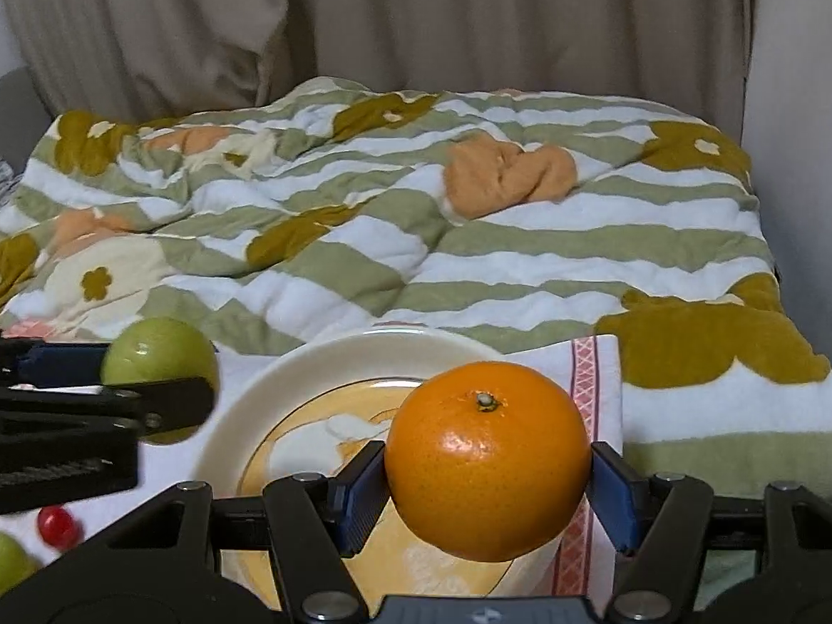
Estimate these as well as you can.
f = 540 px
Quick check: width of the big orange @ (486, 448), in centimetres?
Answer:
About 4.8 centimetres, judging by the image.
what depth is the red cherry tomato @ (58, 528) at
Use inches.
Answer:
Looks like 9.2 inches.
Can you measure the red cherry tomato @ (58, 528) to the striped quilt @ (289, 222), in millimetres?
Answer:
approx 620 millimetres
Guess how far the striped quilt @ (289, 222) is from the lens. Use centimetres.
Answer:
78.1 centimetres or so.
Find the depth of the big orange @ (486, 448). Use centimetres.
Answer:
The big orange @ (486, 448) sits about 11.3 centimetres away.
